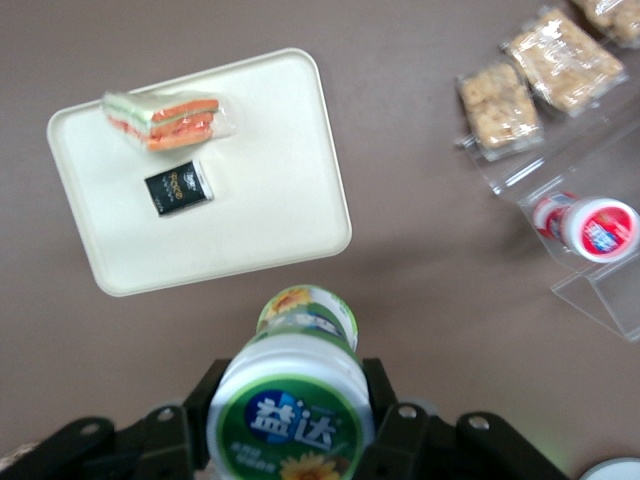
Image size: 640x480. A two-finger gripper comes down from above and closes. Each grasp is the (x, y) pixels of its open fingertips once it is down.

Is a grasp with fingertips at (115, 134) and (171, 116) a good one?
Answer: No

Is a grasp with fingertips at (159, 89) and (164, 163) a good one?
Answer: Yes

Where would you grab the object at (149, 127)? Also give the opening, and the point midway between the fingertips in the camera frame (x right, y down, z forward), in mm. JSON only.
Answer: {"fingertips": [[140, 92], [145, 157]], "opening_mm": 74, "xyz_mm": [-211, -134, 447]}

